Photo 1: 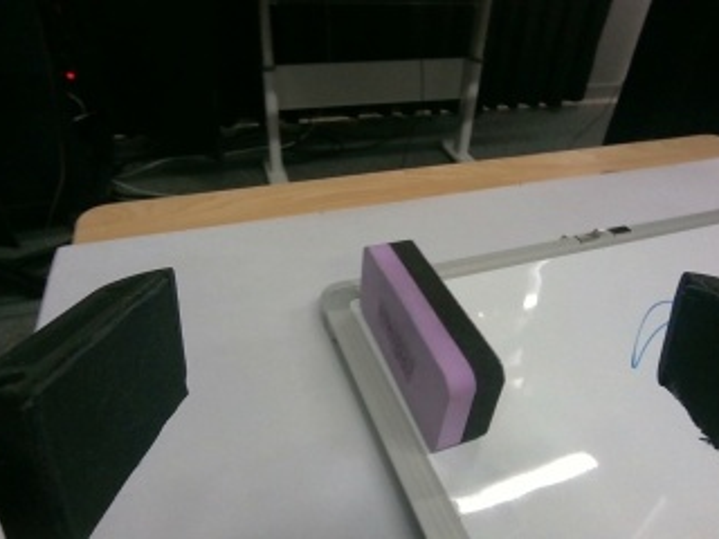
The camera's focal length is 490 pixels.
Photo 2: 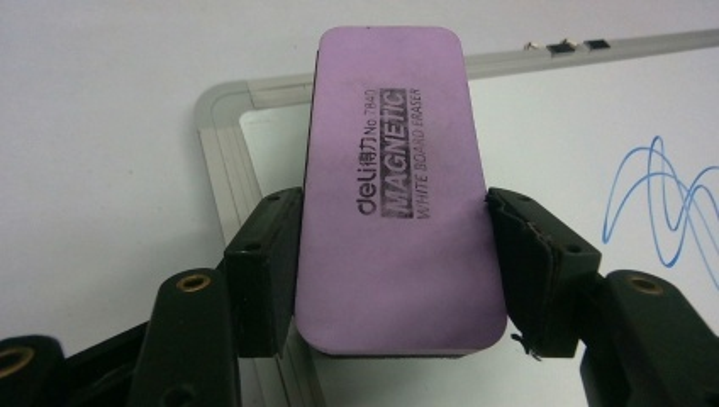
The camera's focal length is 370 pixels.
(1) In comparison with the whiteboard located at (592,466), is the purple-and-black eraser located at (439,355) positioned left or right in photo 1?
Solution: Left
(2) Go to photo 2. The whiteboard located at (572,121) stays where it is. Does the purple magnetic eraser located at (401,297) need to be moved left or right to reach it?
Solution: Right
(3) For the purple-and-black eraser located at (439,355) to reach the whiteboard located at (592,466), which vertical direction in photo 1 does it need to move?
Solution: Down
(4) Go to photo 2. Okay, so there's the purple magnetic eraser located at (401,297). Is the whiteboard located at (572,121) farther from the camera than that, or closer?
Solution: Farther
